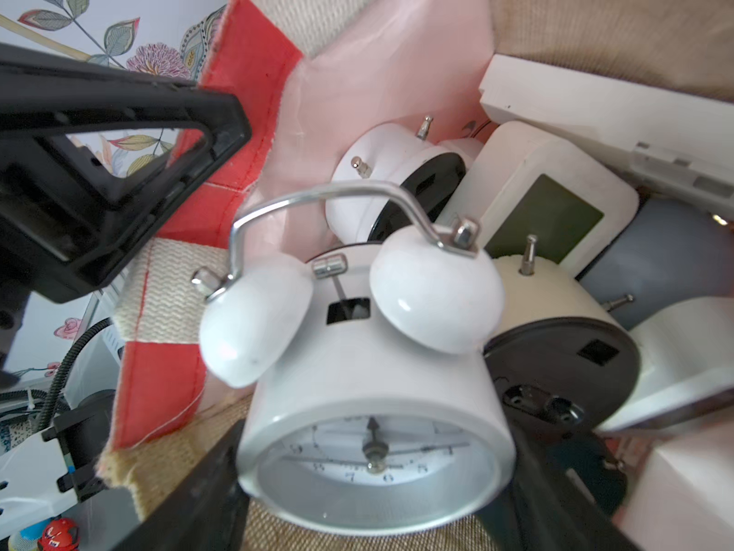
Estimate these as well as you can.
Comparing the point at (356, 80) with the point at (169, 35), the nearer to the camera is the point at (356, 80).
Comparing the point at (693, 92) with the point at (89, 480), the nearer to the camera is the point at (693, 92).
Comparing the point at (50, 282) with the point at (602, 493), the nearer to the camera is the point at (50, 282).
The z-distance from the camera to the point at (498, 69) is 16.1 centimetres.
